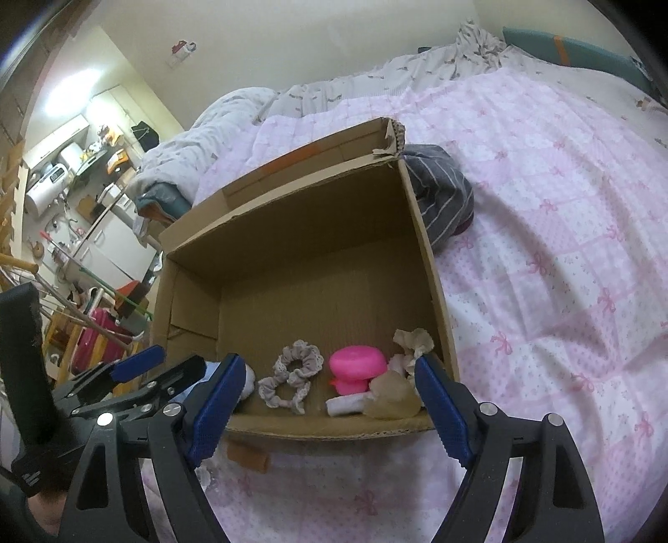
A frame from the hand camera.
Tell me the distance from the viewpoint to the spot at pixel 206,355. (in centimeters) 30 cm
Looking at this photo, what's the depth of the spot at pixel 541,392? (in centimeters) 14 cm
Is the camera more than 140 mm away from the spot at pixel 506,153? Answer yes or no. yes
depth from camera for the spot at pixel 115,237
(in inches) 74 in
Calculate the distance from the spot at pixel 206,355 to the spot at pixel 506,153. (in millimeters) 518 mm
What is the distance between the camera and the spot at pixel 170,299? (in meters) 0.26 m
